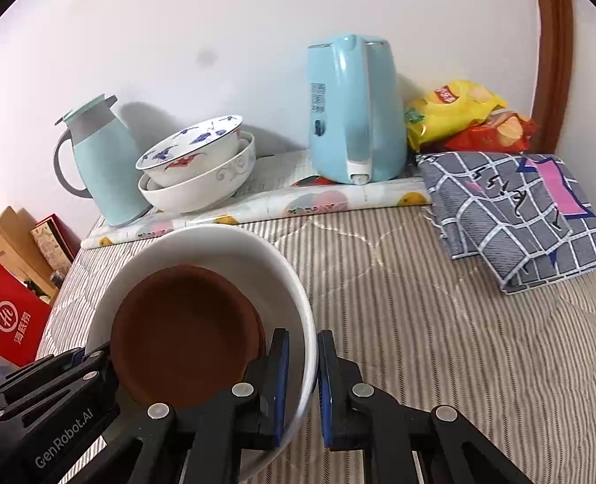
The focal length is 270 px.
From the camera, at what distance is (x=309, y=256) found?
1.001ft

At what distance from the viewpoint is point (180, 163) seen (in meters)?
0.32

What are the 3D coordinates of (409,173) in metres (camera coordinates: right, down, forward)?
(0.160, -0.102, 0.364)

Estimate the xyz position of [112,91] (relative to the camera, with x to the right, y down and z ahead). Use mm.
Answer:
(-357, -302, 377)

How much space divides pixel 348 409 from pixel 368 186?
0.29 meters

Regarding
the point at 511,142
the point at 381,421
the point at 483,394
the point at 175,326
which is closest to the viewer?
the point at 381,421

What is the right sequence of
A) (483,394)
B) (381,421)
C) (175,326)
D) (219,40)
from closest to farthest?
1. (381,421)
2. (175,326)
3. (483,394)
4. (219,40)

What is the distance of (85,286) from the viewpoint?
353mm

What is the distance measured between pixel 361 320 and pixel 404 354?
52 mm

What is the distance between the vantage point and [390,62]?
275 millimetres

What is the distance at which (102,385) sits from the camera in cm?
7.9

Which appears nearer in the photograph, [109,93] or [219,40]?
[219,40]

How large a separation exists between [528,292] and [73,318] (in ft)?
2.03

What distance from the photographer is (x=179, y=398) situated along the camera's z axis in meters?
0.10

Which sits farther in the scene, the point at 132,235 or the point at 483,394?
the point at 132,235

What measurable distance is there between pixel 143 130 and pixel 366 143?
16.82 inches

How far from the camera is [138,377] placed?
9.5cm

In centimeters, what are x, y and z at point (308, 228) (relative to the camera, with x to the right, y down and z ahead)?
(1.3, -1.6, 33.4)

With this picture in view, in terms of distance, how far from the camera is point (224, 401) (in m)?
0.07

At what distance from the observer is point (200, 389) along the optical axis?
102 millimetres

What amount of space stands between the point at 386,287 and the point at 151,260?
215 mm

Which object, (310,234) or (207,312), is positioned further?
(310,234)

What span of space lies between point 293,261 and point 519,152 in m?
0.33
